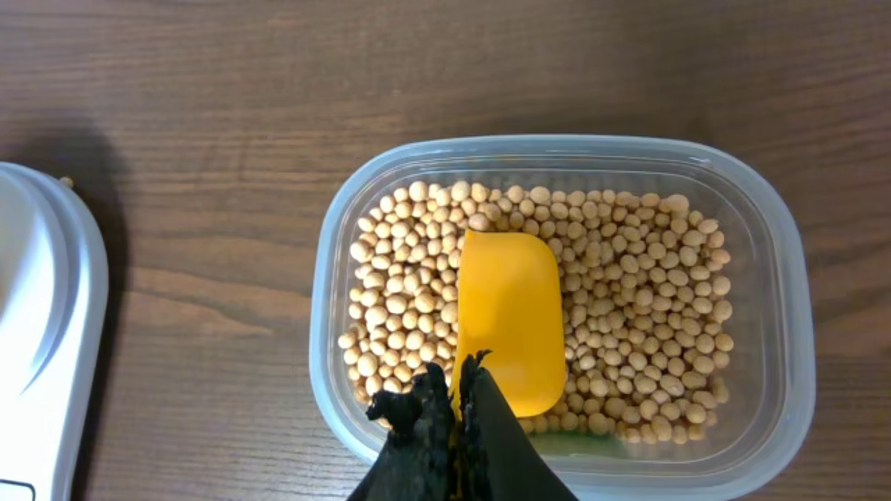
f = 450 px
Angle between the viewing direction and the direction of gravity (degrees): 12 deg
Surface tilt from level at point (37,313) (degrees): 11 deg
